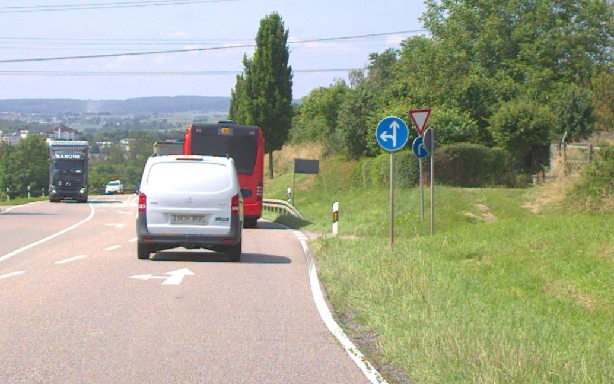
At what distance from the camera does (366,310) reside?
23.9 meters

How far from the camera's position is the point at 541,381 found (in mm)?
12976

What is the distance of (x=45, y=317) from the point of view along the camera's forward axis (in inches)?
823

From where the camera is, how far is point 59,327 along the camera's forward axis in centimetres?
1993

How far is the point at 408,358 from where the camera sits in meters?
17.5

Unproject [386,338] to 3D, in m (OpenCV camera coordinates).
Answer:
(0.78, 1.44, 20.12)

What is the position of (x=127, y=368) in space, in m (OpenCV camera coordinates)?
(-1.40, 1.37, 15.81)

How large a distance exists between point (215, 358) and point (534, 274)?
1312 centimetres

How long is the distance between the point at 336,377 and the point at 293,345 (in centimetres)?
283

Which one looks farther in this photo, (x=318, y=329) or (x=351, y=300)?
(x=351, y=300)

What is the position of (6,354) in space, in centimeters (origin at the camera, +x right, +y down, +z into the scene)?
(-250, 134, 1681)

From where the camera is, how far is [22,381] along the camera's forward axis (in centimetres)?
1467

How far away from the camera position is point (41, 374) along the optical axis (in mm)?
15133

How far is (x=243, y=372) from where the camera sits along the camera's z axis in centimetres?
1567

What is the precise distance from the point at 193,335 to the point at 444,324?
240 centimetres

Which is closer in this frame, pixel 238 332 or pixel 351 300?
pixel 238 332

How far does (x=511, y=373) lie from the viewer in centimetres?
1307

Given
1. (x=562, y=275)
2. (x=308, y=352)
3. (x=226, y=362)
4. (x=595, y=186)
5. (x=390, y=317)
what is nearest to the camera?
(x=226, y=362)

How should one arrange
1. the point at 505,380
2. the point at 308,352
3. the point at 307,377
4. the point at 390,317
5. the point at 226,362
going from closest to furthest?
the point at 505,380, the point at 307,377, the point at 226,362, the point at 308,352, the point at 390,317

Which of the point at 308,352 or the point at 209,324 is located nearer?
the point at 308,352

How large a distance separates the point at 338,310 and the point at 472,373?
29.2 ft

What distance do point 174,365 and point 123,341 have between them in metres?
2.35

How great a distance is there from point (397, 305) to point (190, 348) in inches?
169
